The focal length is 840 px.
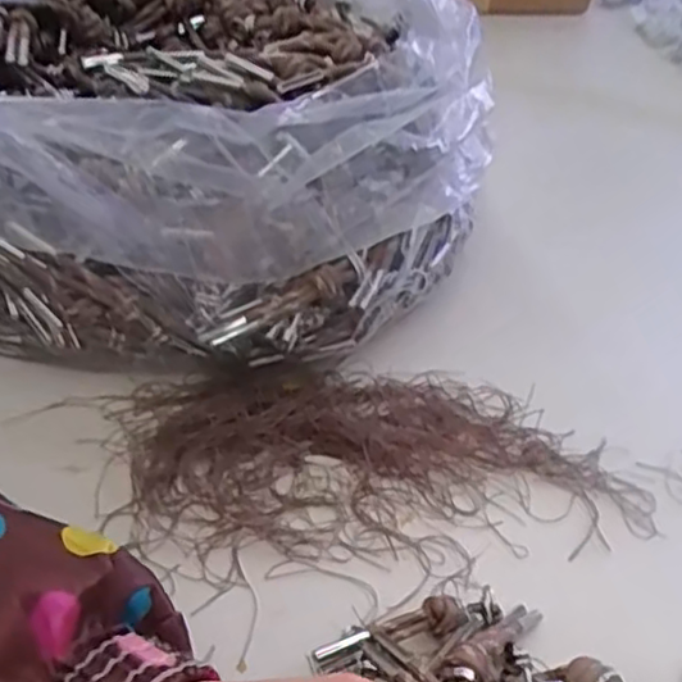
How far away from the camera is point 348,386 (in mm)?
437

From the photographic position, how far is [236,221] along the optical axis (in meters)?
0.404

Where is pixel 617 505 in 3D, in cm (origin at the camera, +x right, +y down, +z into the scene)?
(13.6, 8.4, 41.0)

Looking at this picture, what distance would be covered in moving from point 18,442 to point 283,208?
0.165 meters

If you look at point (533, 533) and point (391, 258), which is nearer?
point (533, 533)

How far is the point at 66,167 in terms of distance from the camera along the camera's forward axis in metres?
0.382

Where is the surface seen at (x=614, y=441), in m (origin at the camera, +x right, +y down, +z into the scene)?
(0.142, 0.056, 0.439)

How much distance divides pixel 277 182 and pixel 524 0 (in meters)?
0.617

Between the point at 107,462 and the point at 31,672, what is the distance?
0.188m

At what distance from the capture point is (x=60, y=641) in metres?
0.206

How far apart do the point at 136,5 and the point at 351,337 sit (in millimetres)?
264

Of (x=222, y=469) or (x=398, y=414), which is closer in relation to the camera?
(x=222, y=469)

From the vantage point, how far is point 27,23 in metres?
0.487

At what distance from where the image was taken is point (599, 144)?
2.196 feet

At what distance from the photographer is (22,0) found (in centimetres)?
50.3

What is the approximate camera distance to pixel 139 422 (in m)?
0.398

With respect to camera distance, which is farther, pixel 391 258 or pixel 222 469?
pixel 391 258

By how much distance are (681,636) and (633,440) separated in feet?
0.383

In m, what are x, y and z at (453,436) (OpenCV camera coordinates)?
(0.056, 0.051, 0.420)

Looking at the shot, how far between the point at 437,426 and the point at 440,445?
0.038 ft

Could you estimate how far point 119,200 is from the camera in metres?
0.393
